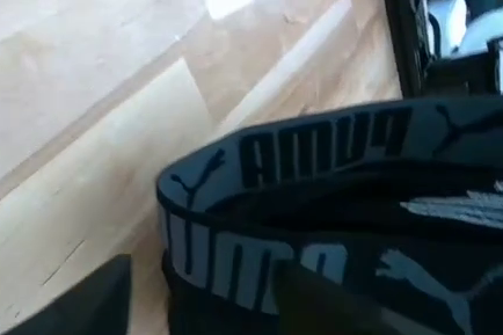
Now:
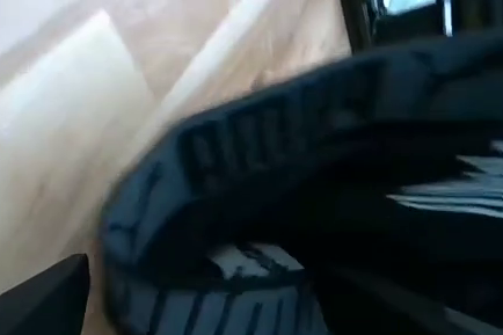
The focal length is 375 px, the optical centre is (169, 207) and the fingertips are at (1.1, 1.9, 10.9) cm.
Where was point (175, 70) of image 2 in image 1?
[231, 103]
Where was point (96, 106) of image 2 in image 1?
[171, 126]
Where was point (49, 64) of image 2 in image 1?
[142, 97]
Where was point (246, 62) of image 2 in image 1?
[293, 97]
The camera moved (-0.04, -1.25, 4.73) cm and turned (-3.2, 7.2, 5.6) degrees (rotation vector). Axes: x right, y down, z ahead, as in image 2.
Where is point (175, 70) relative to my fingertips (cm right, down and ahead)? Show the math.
In image 1: (231, 103)
Lens distortion: small
Corrected for the turn = (231, 103) rotated by (3.2, -7.2, -5.6) degrees = (173, 78)
Parallax in y = 78 - 70 = 8 px, too small to triangulate
Depth ~ 17.8 cm
Right of the camera = (x - centre x) * depth / focal length = (175 - 169) * 17.8 / 375 = 0.3 cm
Down from the camera = (y - centre y) * depth / focal length = (70 - 207) * 17.8 / 375 = -6.5 cm
From the fingertips = (right, down, depth) - fingertips = (0.3, -6.5, 17.8) - (1.1, 1.9, 10.9) = (-0.8, -8.4, 6.9) cm
Between the fingers? no
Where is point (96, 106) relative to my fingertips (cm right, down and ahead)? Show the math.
In image 1: (171, 126)
Lens distortion: small
Corrected for the turn = (171, 126) rotated by (3.2, -7.2, -5.6) degrees = (114, 106)
Parallax in x = 114 - 96 = 18 px
Pixels from centre = 114 - 169 = -55 px
Depth = (focal length * move right - pixels from centre * move ahead) / parallax = (375 * (-0.04) - (-55) * 4.73) / 18 = (-15 - (-260.15)) / 18 = 245.15 / 18 = 13.6 cm
Right of the camera = (x - centre x) * depth / focal length = (96 - 169) * 13.6 / 375 = -2.6 cm
Down from the camera = (y - centre y) * depth / focal length = (106 - 207) * 13.6 / 375 = -3.7 cm
From the fingertips = (right, down, depth) - fingertips = (-2.6, -3.7, 13.6) - (1.1, 1.9, 10.9) = (-3.7, -5.6, 2.7) cm
Between the fingers? no
